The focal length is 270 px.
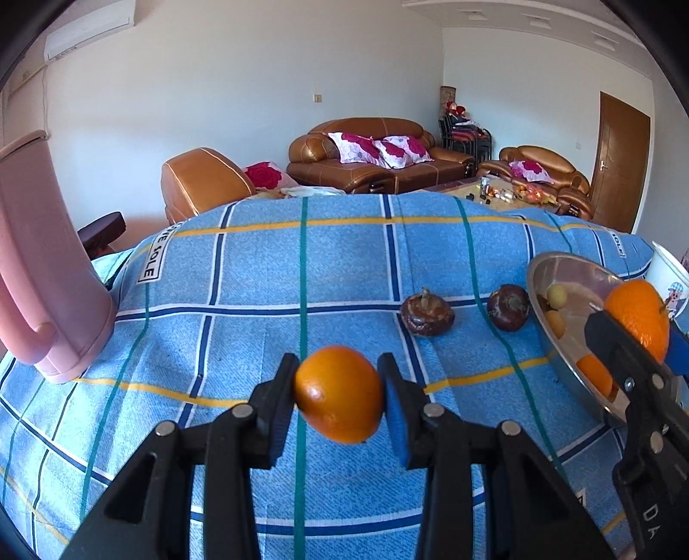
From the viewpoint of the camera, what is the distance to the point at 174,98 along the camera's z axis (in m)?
1.346

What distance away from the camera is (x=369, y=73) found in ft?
7.469

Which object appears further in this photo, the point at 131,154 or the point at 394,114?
the point at 394,114

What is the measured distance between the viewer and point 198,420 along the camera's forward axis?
139 millimetres

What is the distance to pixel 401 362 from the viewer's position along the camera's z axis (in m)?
0.177

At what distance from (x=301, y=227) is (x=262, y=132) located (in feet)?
7.750

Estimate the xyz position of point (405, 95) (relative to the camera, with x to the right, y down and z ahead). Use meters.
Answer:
(0.935, -2.699, 2.730)

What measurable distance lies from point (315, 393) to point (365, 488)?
73 millimetres

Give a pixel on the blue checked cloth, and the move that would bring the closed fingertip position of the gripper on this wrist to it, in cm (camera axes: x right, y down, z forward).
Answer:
(259, 302), offset (-6.6, -2.8, 8.6)

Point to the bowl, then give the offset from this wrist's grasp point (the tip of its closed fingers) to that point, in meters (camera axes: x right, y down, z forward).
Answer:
(560, 263), offset (0.255, -0.070, 0.087)

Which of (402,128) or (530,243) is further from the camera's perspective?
(402,128)

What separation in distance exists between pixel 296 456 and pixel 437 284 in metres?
0.179

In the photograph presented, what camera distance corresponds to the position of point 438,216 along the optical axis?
234 millimetres

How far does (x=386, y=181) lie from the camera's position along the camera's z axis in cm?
195.2

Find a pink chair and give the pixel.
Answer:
(43, 267)

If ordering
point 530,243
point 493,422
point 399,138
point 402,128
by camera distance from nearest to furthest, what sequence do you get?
point 493,422, point 530,243, point 399,138, point 402,128

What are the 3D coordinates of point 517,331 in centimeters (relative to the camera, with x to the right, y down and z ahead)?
(15.7, 3.2, 18.9)

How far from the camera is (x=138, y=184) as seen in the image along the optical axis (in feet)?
4.984

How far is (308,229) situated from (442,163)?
2.986 metres

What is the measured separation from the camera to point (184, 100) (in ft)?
4.632

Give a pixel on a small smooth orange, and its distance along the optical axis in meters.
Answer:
(339, 394), 0.090 meters
